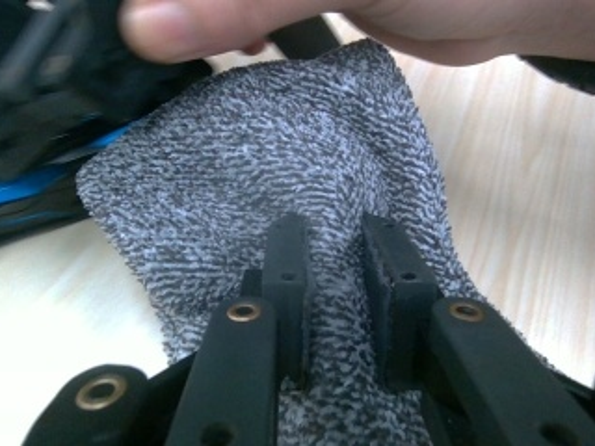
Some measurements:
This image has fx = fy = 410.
Distance of the surface at column 542, row 339 relative to the surface at column 324, row 407?
[A] 48 millimetres
[B] 81 millimetres
[C] 29 millimetres
[D] 135 millimetres
D
If you measured straight from the surface at column 475, row 103 to the surface at column 166, row 36 with a ruler, what would you get?
[A] 303 millimetres
[B] 470 millimetres
[C] 195 millimetres
C
Is the surface at column 475, row 103 more than 420 millimetres from where the picture was taken?
[A] Yes
[B] No
B
